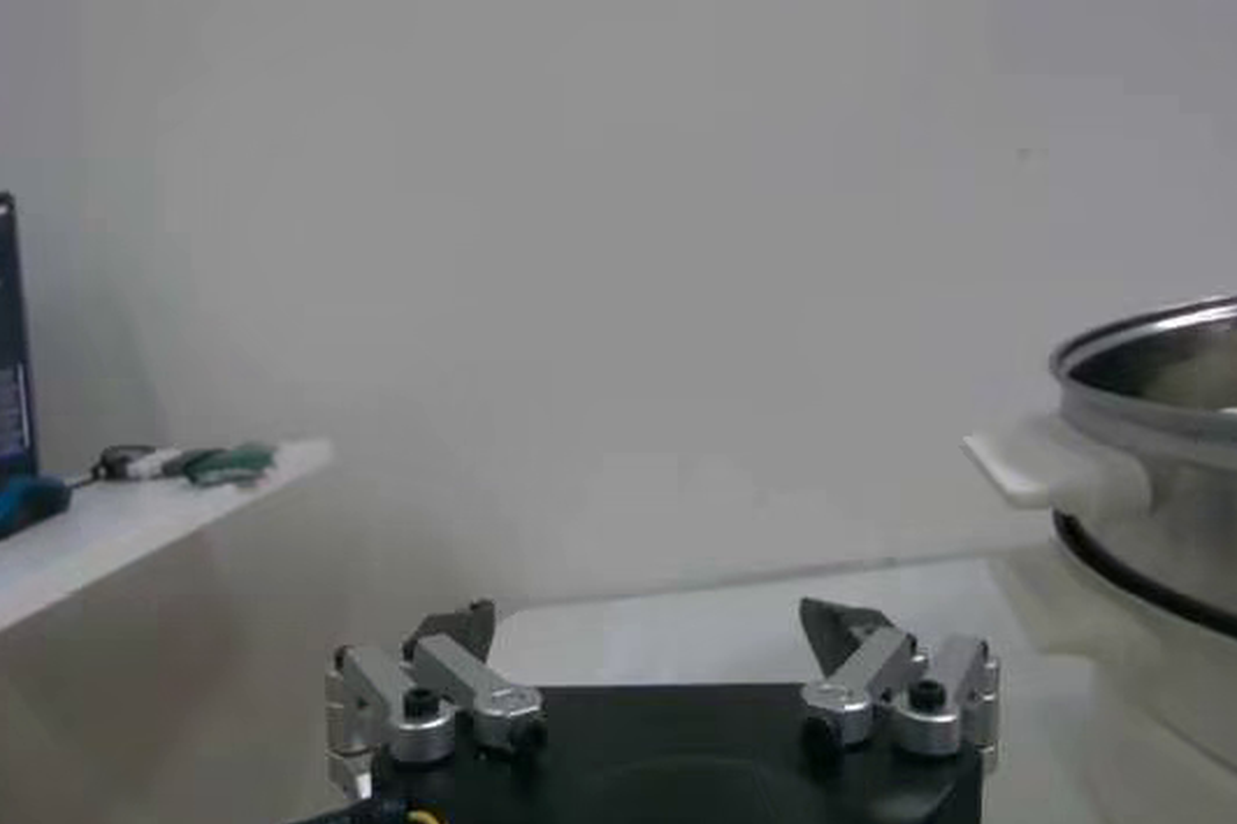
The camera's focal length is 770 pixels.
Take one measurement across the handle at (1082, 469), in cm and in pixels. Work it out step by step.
Real size ≈ 7.5 cm
Edge pixels: (965, 447), (1150, 483)
Apparent size = √((1150 − 965)² + (483 − 447)²) = 188 px
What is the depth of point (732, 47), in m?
0.60
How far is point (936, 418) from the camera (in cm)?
64.5
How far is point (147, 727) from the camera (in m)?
0.86
